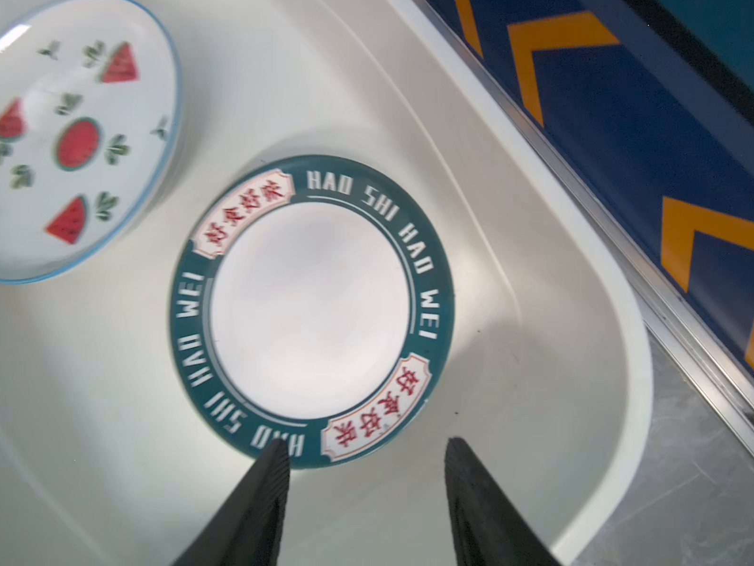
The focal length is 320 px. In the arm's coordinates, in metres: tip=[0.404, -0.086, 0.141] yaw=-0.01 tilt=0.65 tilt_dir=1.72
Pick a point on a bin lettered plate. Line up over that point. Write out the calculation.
Bin lettered plate: pixel (311, 312)
Going straight down, the gripper lands at: (384, 391)
Gap right in the picture ≈ -0.052 m
Gap up in the picture ≈ 0.046 m
Picture right, in the arm's axes = (cos(yaw), sin(yaw)) = (cos(-0.01), sin(-0.01)) = (1.000, -0.010)
Picture up, in the arm's axes = (-sin(yaw), cos(yaw)) = (0.010, 1.000)
Move = gap right × picture right + gap up × picture up = -0.052 × (1.000, -0.010) + 0.046 × (0.010, 1.000) = (-0.052, 0.047) m
Target = tip + move = (0.404, -0.086) + (-0.052, 0.047) = (0.352, -0.039) m
Distance to move = √((-0.052)² + 0.047²) = 0.070 m
Lined up before moving (within 0.02 m)? 0.070 ≥ 0.02, so no
